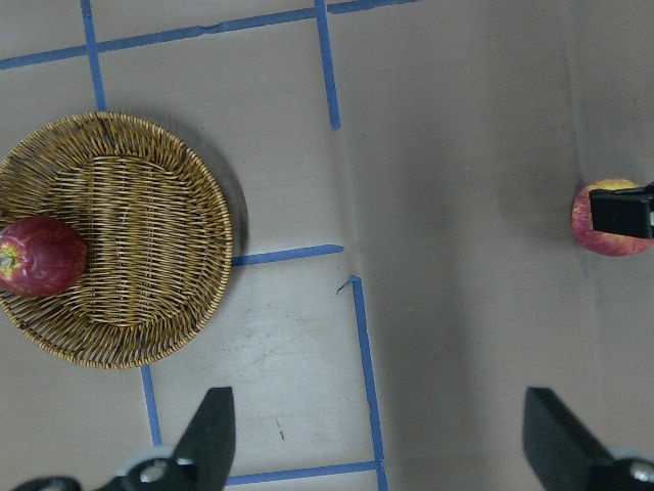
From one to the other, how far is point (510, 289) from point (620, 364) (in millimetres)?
140

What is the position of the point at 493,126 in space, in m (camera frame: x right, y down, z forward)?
(0.164, -0.120, 0.480)

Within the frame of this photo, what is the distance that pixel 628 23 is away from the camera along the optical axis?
1.547ft

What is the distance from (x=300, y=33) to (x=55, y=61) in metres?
0.257

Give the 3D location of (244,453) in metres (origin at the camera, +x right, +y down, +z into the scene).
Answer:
(-0.093, 0.223, 0.505)

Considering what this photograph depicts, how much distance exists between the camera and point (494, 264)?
19.17 inches

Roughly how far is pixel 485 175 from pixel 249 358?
1.017 ft

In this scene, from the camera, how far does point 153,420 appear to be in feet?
1.659

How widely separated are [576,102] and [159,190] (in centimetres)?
43.4

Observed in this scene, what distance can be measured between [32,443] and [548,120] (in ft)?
2.116

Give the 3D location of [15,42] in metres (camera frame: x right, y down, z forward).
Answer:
(-0.328, -0.210, 0.488)

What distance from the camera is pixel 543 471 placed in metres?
0.132

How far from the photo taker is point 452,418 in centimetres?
49.7

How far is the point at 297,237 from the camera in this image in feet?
1.610

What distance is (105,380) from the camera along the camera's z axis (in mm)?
505

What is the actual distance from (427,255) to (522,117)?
0.555 ft

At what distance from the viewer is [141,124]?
46.2 centimetres

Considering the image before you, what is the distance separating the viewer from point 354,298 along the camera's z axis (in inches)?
19.40
